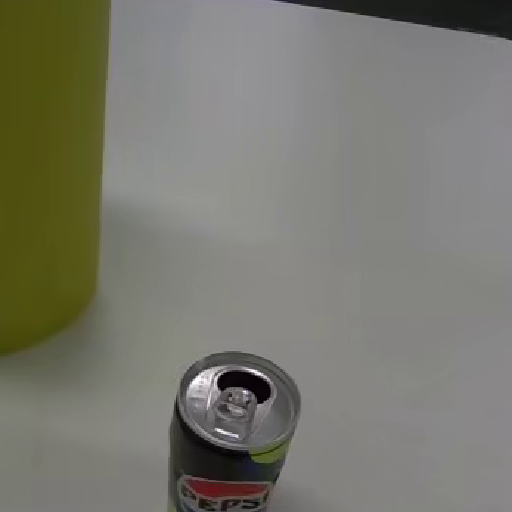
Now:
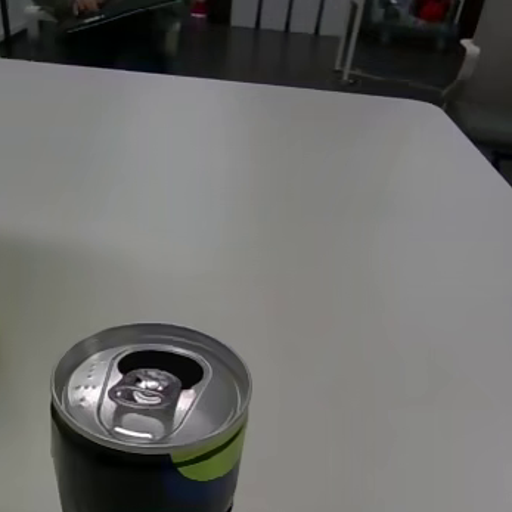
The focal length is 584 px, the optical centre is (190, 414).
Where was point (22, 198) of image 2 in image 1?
[117, 150]
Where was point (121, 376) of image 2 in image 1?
[220, 393]
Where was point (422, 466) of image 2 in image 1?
[428, 438]
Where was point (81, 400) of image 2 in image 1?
[195, 408]
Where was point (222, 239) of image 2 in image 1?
[292, 207]
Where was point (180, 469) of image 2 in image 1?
[253, 458]
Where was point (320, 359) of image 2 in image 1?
[363, 336]
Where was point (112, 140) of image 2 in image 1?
[199, 83]
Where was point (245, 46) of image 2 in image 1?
out of view
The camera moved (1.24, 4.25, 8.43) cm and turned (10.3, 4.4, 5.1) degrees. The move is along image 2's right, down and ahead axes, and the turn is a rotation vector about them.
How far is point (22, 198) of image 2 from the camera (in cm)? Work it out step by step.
In image 1: (117, 150)
Lens distortion: small
Corrected for the turn = (117, 150) rotated by (-10.3, -4.4, -5.1) degrees = (59, 274)
Parallax in y = 274 - 198 = 76 px
Pixels from centre = 274 - 414 = -140 px
Depth = (focal length * move down - pixels from centre * move ahead) / parallax = (584 * 4.25 - (-140) * 8.43) / 76 = (2482 - (-1180.2)) / 76 = 3662.2 / 76 = 48.2 cm
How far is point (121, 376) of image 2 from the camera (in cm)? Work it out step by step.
In image 1: (220, 393)
Lens distortion: small
Corrected for the turn = (220, 393) rotated by (-10.3, -4.4, -5.1) degrees = (178, 498)
Parallax in y = 498 - 376 = 122 px
Pixels from centre = 498 - 414 = 84 px
Depth = (focal length * move down - pixels from centre * move ahead) / parallax = (584 * 4.25 - 84 * 8.43) / 122 = (2482 - 708.12) / 122 = 1773.88 / 122 = 14.5 cm
